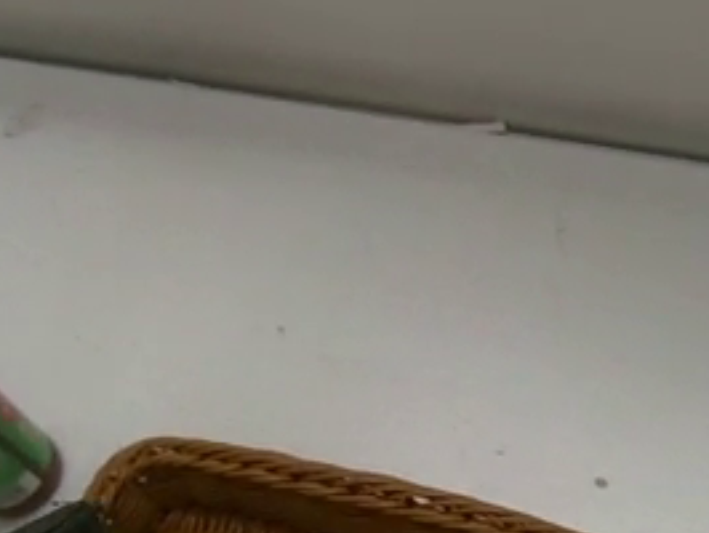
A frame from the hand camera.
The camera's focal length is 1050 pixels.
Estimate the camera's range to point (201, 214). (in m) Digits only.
0.684
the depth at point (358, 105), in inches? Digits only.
28.3
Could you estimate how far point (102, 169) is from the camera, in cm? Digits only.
72.3
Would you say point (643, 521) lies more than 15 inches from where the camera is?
yes
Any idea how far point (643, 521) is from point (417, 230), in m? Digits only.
0.228
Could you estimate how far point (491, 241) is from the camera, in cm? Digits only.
63.0
